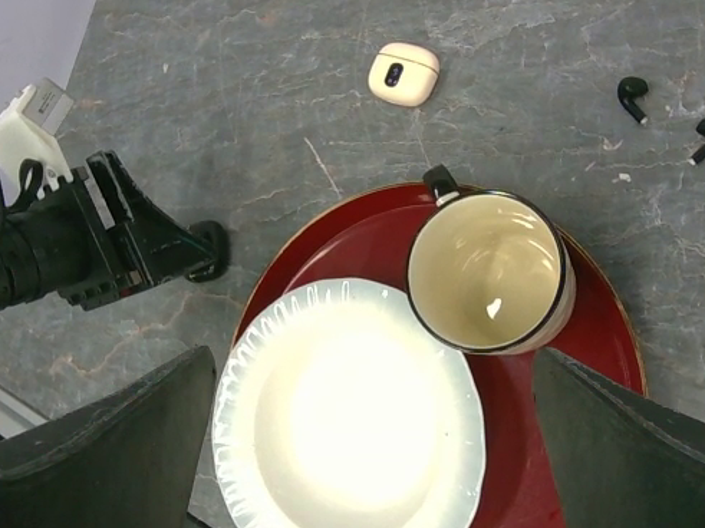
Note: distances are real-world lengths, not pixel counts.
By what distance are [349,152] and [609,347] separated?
24.7 cm

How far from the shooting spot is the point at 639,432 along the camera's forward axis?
0.086 m

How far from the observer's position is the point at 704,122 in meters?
0.335

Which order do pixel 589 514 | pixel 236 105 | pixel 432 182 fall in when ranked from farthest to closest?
pixel 236 105 → pixel 432 182 → pixel 589 514

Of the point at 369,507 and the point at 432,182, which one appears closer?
the point at 432,182

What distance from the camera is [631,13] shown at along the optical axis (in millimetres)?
374

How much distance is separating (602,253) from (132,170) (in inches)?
17.74

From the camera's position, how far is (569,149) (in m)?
0.377

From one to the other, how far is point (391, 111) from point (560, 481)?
36.8cm

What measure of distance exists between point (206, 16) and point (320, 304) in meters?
0.344

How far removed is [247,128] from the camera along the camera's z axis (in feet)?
1.692

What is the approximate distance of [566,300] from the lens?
0.977 feet

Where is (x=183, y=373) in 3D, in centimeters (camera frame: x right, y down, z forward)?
(-3.8, 2.5, 12.8)

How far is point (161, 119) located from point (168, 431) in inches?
20.09

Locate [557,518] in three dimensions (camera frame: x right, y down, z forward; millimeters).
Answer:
(127, 158, 334)

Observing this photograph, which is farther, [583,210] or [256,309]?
[256,309]

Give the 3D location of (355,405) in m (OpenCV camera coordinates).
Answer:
(0.002, 0.102, 0.400)

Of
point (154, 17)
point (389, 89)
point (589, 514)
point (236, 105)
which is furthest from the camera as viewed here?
point (154, 17)

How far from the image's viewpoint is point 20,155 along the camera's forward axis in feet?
1.262

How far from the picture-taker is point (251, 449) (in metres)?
0.410

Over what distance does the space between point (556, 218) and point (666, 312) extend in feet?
0.298

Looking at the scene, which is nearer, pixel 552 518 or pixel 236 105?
pixel 552 518

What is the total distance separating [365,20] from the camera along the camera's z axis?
1.561 feet
